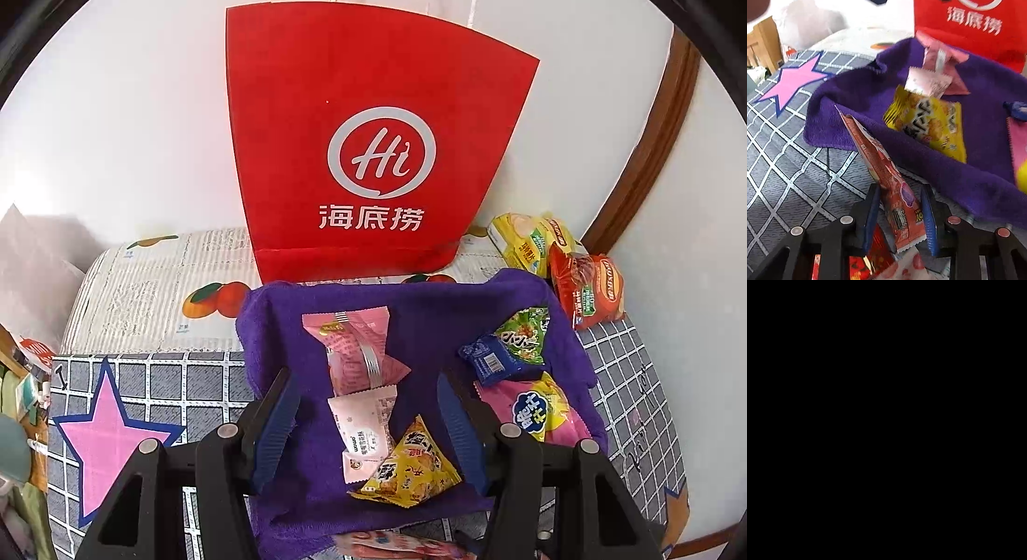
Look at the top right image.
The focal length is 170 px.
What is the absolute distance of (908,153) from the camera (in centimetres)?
13.0

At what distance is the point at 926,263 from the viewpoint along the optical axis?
0.10 meters

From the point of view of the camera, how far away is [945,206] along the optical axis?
88 mm

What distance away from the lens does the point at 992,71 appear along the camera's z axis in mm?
208

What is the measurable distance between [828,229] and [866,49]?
1.145 ft

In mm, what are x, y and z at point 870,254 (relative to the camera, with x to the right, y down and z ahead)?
(-14, 83, 100)

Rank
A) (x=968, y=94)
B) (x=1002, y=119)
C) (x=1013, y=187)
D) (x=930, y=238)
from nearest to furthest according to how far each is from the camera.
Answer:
(x=930, y=238)
(x=1013, y=187)
(x=1002, y=119)
(x=968, y=94)

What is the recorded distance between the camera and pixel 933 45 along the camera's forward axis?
0.18 m

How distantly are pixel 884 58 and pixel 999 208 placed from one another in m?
0.23

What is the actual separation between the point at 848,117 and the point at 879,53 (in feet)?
0.47

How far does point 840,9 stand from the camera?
16.16 inches

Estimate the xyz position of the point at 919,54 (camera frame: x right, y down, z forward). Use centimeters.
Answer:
(5.3, -14.5, 25.1)

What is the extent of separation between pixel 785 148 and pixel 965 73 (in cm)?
28.0

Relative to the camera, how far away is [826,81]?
0.17m

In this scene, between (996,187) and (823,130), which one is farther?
(823,130)

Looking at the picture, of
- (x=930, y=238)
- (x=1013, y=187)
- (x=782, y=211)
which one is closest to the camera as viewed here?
(x=930, y=238)

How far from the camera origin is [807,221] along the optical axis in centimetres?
13.0

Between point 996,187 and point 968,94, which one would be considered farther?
point 968,94

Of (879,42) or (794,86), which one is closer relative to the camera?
(794,86)

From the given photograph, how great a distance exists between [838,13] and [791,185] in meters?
0.55

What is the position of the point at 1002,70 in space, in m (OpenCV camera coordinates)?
(0.179, -0.113, 0.199)

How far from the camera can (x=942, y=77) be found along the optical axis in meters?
0.18

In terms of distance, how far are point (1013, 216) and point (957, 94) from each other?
16.4cm
